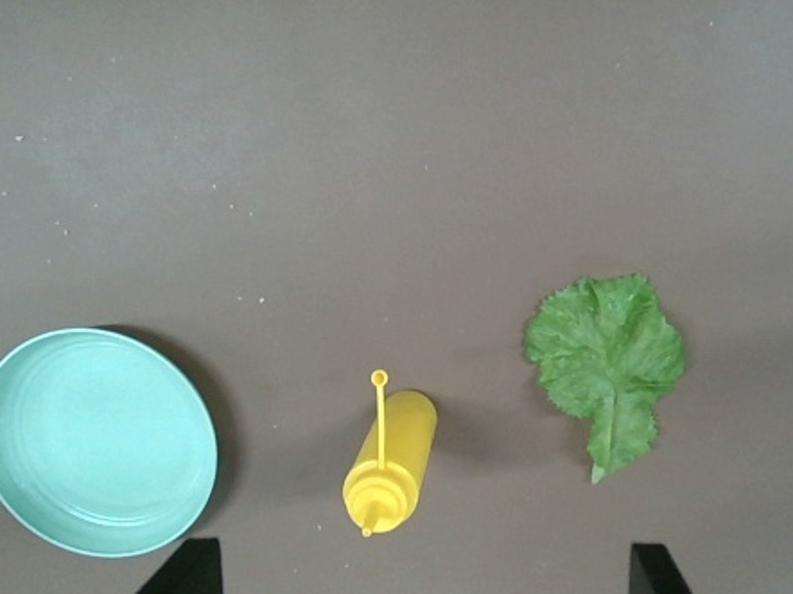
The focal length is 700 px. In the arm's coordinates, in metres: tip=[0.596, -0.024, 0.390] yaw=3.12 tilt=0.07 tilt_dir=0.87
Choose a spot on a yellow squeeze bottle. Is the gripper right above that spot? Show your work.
Yellow squeeze bottle: at (384, 481)
Spot straight below the gripper: (481, 296)
Error right in the image ≈ -0.033 m
Error up in the image ≈ -0.034 m
Image right, in the arm's axes = (cos(yaw), sin(yaw)) = (cos(3.12), sin(3.12)) = (-1.000, 0.022)
Image up, in the arm's axes = (-sin(yaw), cos(yaw)) = (-0.022, -1.000)
Move = error right · image right + error up · image up = -0.033 · (-1.000, 0.022) + (-0.034) · (-0.022, -1.000) = (0.034, 0.033) m
Goal = tip + move = (0.596, -0.024) + (0.034, 0.033) = (0.630, 0.009) m
Distance to move = √(0.034² + 0.033²) = 0.047 m
Lined up (within 0.02 m)? 0.047 ≥ 0.02, so no
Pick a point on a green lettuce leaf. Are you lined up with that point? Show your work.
Green lettuce leaf: at (603, 347)
Spot straight below the gripper: (481, 296)
Error right in the image ≈ 0.095 m
Error up in the image ≈ -0.040 m
Image right, in the arm's axes = (cos(yaw), sin(yaw)) = (cos(3.12), sin(3.12)) = (-1.000, 0.022)
Image up, in the arm's axes = (-sin(yaw), cos(yaw)) = (-0.022, -1.000)
Move = error right · image right + error up · image up = 0.095 · (-1.000, 0.022) + (-0.040) · (-0.022, -1.000) = (-0.094, 0.042) m
Goal = tip + move = (0.596, -0.024) + (-0.094, 0.042) = (0.502, 0.018) m
Distance to move = √((-0.094)² + 0.042²) = 0.103 m
Lined up (within 0.02 m)? 0.103 ≥ 0.02, so no
